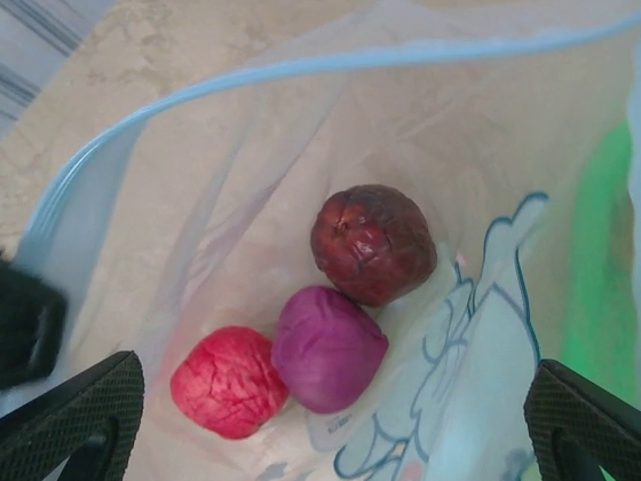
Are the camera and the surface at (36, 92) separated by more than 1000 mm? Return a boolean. False
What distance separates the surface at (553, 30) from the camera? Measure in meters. 0.335 m from the camera.
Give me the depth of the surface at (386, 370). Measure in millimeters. Its depth is about 316 mm.
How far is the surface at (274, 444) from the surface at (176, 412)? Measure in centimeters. Around 8.2 cm, point to point.
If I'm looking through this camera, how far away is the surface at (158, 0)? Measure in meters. Around 0.445 m.
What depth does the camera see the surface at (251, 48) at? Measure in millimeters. The surface at (251, 48) sits about 403 mm away.
